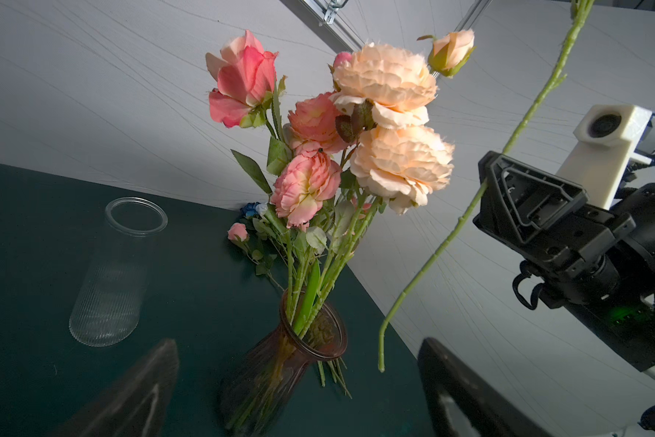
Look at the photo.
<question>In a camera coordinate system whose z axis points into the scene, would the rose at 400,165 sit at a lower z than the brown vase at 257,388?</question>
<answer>Yes.</answer>
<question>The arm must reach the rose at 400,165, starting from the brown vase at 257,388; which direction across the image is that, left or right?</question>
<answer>Right.</answer>
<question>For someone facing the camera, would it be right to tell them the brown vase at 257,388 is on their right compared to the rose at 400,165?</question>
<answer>Yes.</answer>
